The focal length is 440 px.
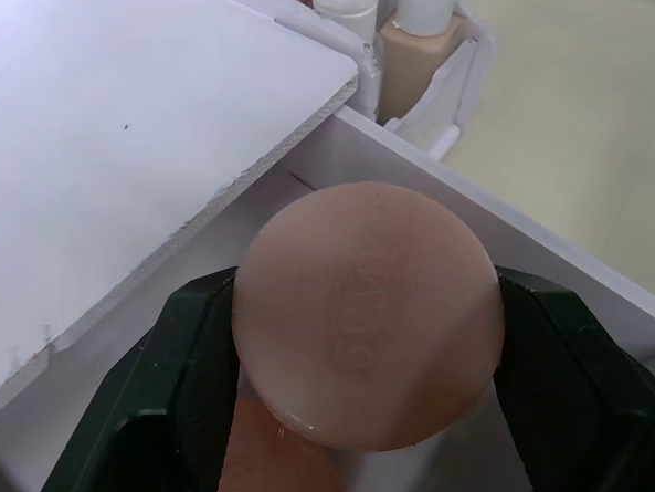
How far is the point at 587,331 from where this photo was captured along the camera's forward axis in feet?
0.212

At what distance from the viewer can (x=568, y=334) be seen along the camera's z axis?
0.064 meters

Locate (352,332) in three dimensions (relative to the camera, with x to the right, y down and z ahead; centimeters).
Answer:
(0.4, 1.5, 7.6)

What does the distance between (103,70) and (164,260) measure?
0.200 feet

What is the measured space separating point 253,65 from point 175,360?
0.084 meters

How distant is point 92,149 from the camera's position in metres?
0.098

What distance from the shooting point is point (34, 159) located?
9.6 cm

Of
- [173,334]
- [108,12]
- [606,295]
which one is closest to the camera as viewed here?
[173,334]

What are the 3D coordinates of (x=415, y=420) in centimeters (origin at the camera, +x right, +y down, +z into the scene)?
(1.4, 2.9, 7.1)

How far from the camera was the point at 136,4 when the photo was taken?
5.12 inches

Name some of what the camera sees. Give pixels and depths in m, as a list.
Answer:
- round pink makeup sponge [367, 314]: 0.077 m

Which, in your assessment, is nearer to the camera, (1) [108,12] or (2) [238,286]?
(2) [238,286]

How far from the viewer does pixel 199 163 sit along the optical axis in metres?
0.096

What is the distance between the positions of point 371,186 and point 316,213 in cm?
1.3

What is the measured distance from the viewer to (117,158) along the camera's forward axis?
97mm

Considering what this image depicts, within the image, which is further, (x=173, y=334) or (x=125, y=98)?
(x=125, y=98)

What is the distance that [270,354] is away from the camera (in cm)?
7.5

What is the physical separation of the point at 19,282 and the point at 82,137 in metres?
0.038
